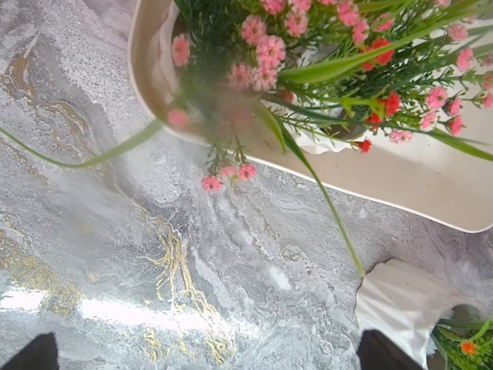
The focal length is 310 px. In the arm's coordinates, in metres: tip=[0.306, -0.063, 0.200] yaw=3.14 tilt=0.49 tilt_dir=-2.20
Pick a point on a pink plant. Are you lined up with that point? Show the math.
Pink plant: at (181, 43)
Spot straight below the gripper: (146, 215)
Offset right in the image ≈ 0.002 m
Offset up in the image ≈ 0.097 m
Image right, in the arm's axes = (cos(yaw), sin(yaw)) = (cos(3.14), sin(3.14)) = (-1.000, 0.002)
Image up, in the arm's axes = (-sin(yaw), cos(yaw)) = (-0.002, -1.000)
Move = offset right × image right + offset up × image up = 0.002 × (-1.000, 0.002) + 0.097 × (-0.002, -1.000) = (-0.002, -0.097) m
New position = tip + move = (0.306, -0.063) + (-0.002, -0.097) = (0.304, -0.160) m
Distance to move = √((-0.002)² + (-0.097)²) = 0.097 m
Lined up (within 0.02 m)? 0.097 ≥ 0.02, so no
